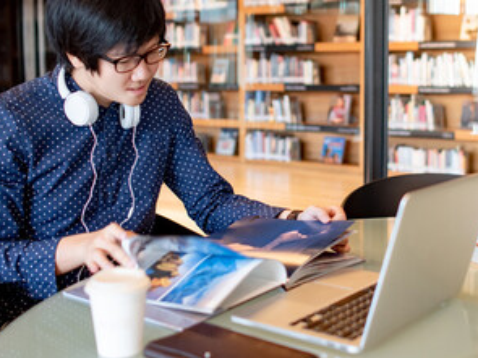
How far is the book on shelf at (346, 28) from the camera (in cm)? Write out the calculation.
Opposite edges: (346, 14), (346, 42)
Physical span ≈ 21.0 cm
Span in pixels = 42 - 14 = 28 px
Focal length ≈ 800 px
Distance from the camera = focal length × physical span / span in pixels = 800 × 21.0 / 28 = 600.0 cm
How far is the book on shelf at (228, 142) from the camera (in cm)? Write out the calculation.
Opposite edges: (226, 128), (226, 155)
Physical span ≈ 22.7 cm
Span in pixels = 155 - 128 = 27 px
Distance from the camera = focal length × physical span / span in pixels = 800 × 22.7 / 27 = 672.6 cm
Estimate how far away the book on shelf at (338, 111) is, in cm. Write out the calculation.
Opposite edges: (340, 94), (340, 125)
Physical span ≈ 23.8 cm
Span in pixels = 125 - 94 = 31 px
Distance from the camera = focal length × physical span / span in pixels = 800 × 23.8 / 31 = 614.2 cm
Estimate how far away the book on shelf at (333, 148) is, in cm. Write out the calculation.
Opposite edges: (333, 135), (333, 163)
Physical span ≈ 21.9 cm
Span in pixels = 163 - 135 = 28 px
Distance from the camera = focal length × physical span / span in pixels = 800 × 21.9 / 28 = 625.7 cm
